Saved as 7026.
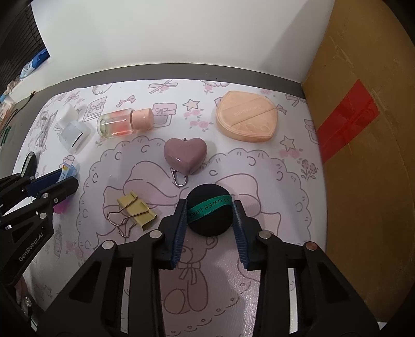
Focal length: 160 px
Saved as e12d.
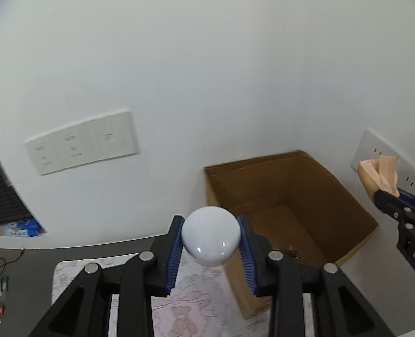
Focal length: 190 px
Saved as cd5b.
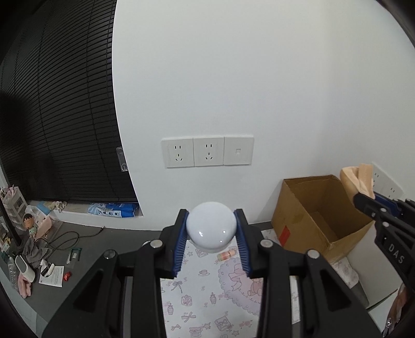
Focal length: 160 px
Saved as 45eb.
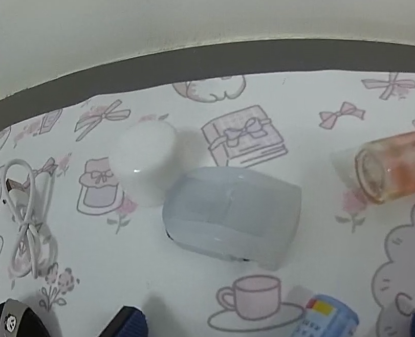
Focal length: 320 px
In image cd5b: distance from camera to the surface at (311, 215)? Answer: around 24.1 in
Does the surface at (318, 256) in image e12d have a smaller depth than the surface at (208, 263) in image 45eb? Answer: no
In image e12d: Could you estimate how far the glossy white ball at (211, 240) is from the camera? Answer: around 4.1 in
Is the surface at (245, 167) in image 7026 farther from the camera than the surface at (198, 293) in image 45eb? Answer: yes
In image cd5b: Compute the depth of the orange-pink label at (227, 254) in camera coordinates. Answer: around 19.6 in
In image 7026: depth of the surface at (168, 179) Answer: around 5.4 in
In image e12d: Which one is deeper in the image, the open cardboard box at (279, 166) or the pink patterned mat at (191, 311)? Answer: the open cardboard box
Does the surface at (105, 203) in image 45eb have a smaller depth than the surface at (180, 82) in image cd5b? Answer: yes
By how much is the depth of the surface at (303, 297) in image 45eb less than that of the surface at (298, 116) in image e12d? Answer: 11.4 in
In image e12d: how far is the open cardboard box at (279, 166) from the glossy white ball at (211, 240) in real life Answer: around 16.0 in
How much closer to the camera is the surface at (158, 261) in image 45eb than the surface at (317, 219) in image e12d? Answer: 11.5 in
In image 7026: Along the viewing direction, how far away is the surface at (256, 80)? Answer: around 7.8 in
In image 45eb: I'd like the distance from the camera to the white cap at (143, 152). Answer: around 5.3 in
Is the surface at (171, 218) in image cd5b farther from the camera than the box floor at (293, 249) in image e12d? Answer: yes
